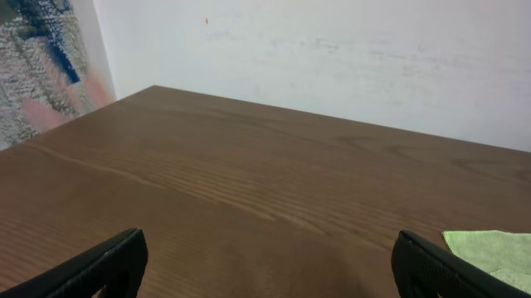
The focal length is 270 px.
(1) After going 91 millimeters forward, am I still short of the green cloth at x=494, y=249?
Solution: Yes.
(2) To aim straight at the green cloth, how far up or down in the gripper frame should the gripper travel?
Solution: Down: 169 millimeters.
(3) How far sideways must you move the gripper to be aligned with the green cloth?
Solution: Right: 263 millimeters.
